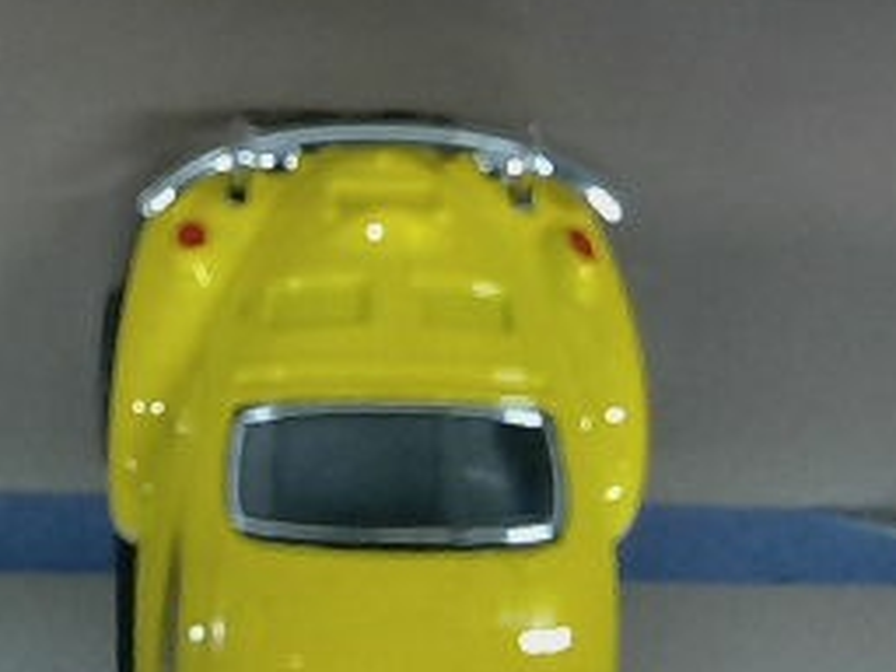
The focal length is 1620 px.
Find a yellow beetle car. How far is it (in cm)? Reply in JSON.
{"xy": [379, 397], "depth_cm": 13.4}
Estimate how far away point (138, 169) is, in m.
0.15
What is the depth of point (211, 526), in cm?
13.4
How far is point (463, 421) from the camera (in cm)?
13.4
